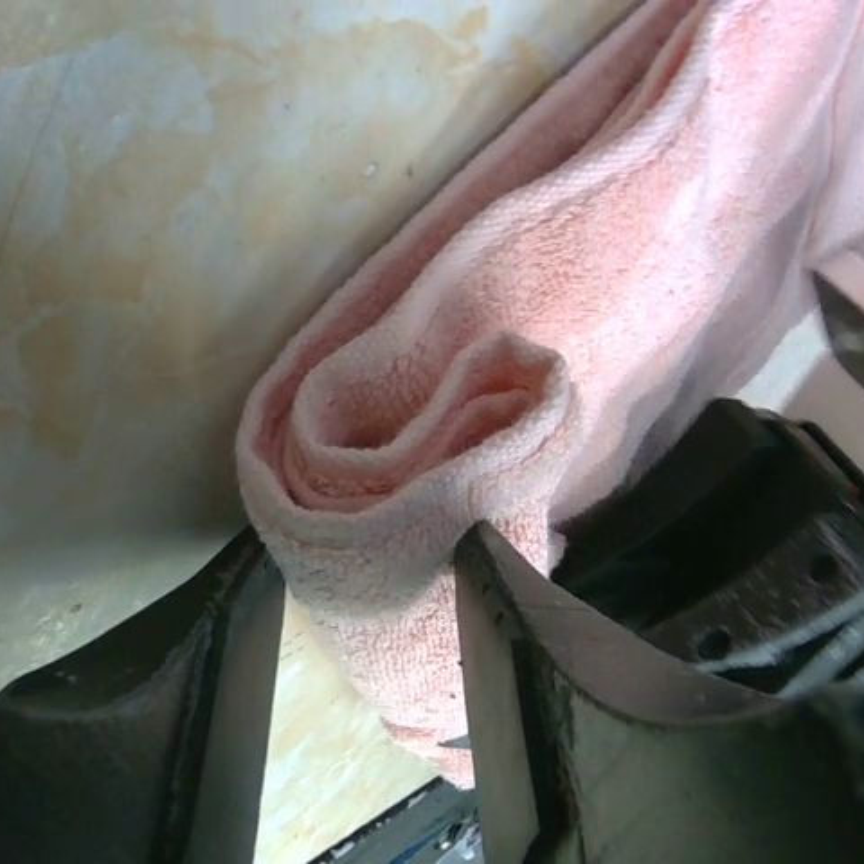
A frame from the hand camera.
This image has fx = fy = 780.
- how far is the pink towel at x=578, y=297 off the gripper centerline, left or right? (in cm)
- right 4.2 centimeters
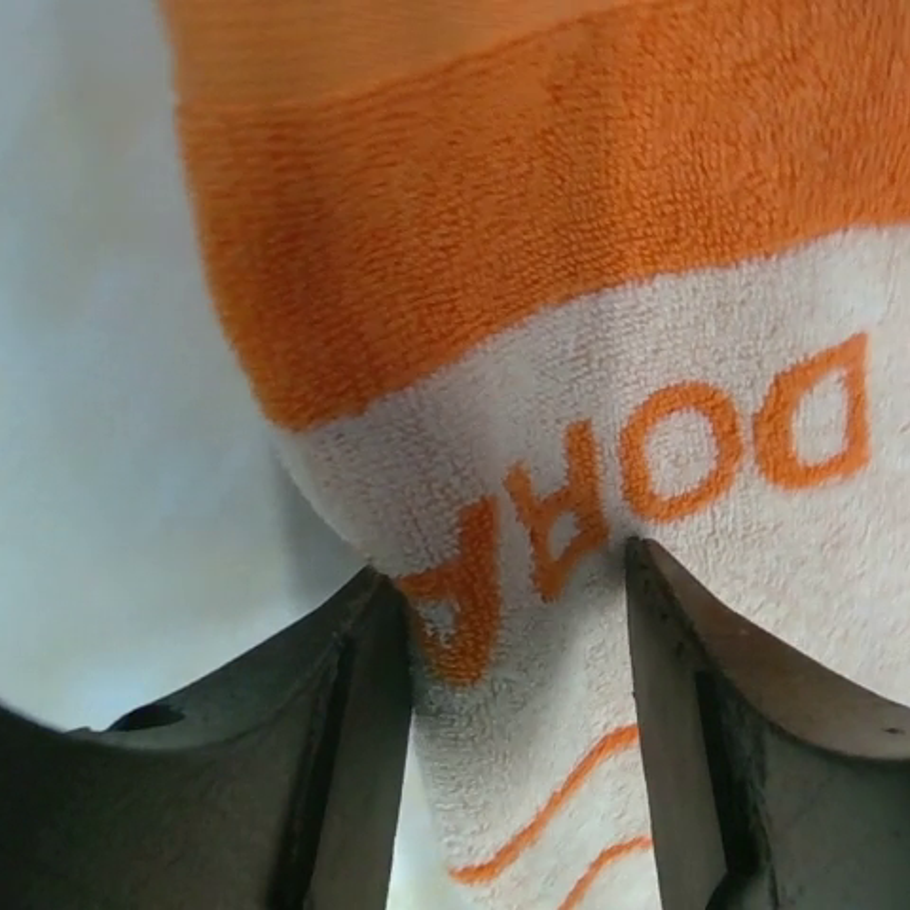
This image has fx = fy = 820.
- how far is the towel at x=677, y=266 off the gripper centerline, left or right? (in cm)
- right 2.6 centimeters
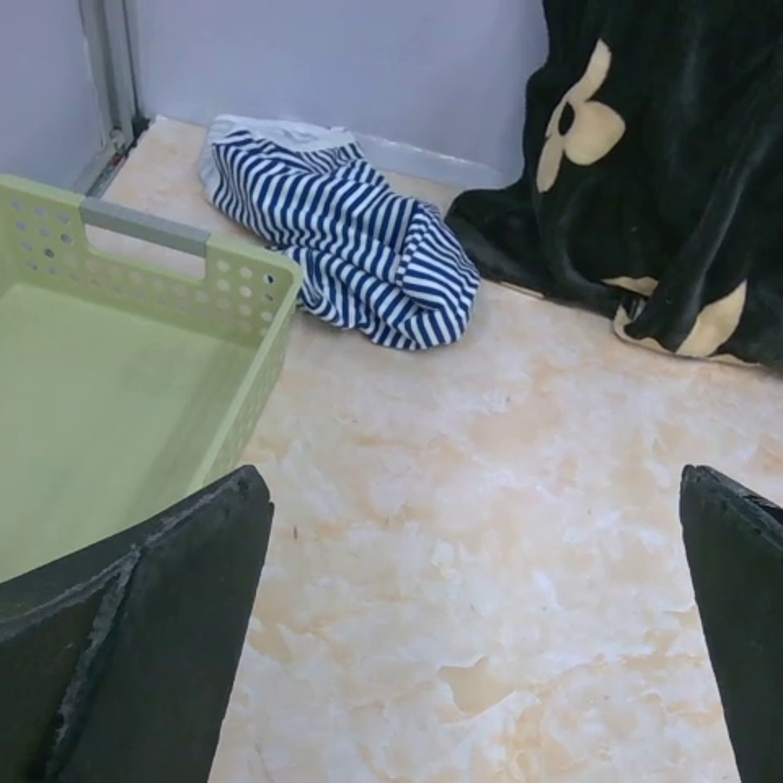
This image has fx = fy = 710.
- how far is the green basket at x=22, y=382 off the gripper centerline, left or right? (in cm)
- left 27.8 centimeters
